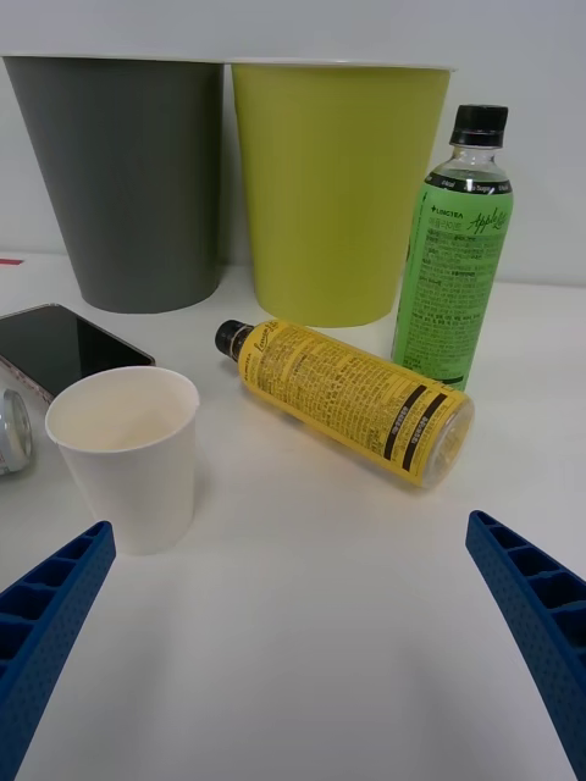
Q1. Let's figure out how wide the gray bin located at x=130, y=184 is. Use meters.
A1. about 0.17 m

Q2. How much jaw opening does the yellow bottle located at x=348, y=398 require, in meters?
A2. about 0.06 m

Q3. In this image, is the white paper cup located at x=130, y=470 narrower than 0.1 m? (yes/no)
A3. yes

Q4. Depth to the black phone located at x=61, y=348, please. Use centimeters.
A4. about 38 cm

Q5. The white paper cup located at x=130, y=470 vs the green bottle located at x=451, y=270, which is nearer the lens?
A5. the white paper cup

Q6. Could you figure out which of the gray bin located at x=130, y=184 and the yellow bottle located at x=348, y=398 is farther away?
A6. the gray bin

